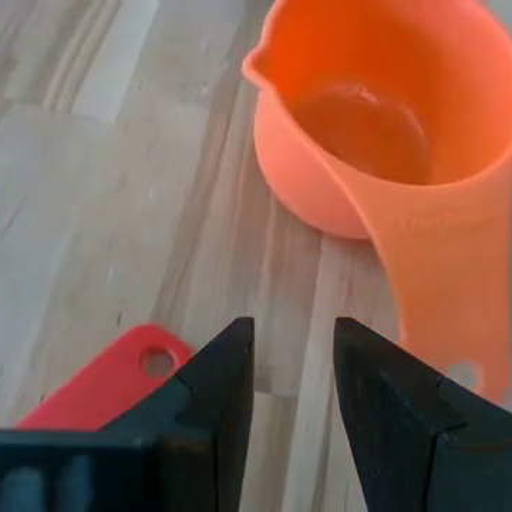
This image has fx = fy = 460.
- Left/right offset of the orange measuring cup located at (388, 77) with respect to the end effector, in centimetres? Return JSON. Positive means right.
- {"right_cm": 4.3}
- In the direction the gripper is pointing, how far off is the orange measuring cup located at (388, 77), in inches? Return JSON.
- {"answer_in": 4.1}
